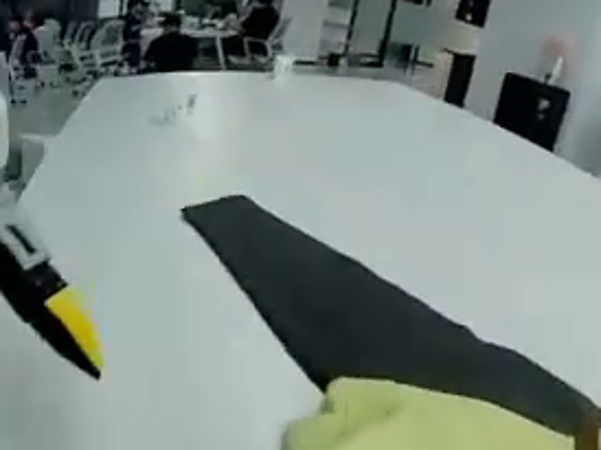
* **more distant: the point at (273, 91) or the point at (398, 437):** point at (273, 91)
* **less depth (the point at (323, 185) vs the point at (259, 257)):** point at (259, 257)
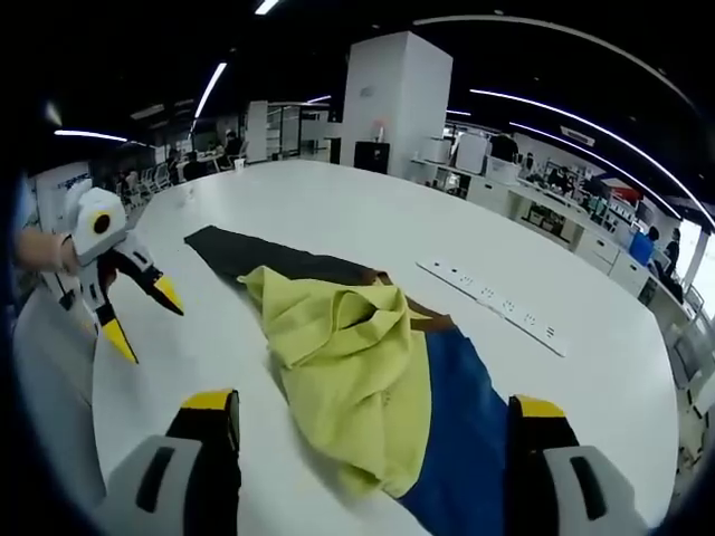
* **more distant: the point at (460, 122) or the point at (285, 290):** point at (460, 122)
* **less depth (the point at (205, 173) vs the point at (318, 123)):** point at (205, 173)
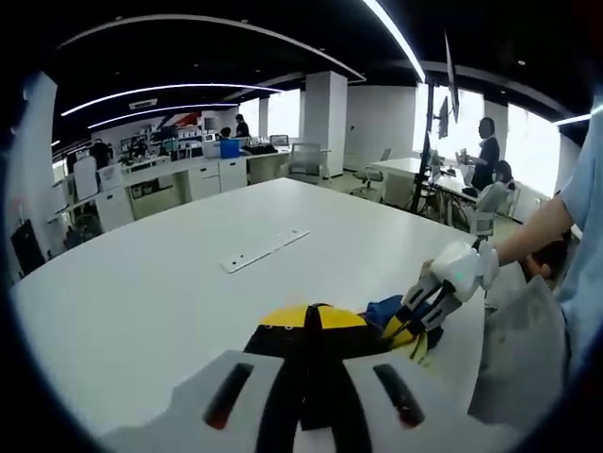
* **more distant: the point at (232, 294) or the point at (233, 374):** point at (232, 294)
* **less depth (the point at (220, 146) vs the point at (185, 278)):** point at (185, 278)
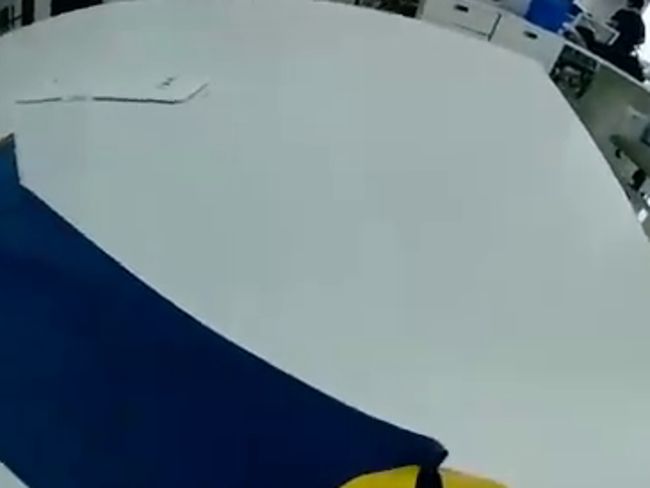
* **more distant: the point at (515, 389) or the point at (114, 186):** point at (114, 186)
* **less depth (the point at (321, 431) vs the point at (273, 180)):** point at (321, 431)
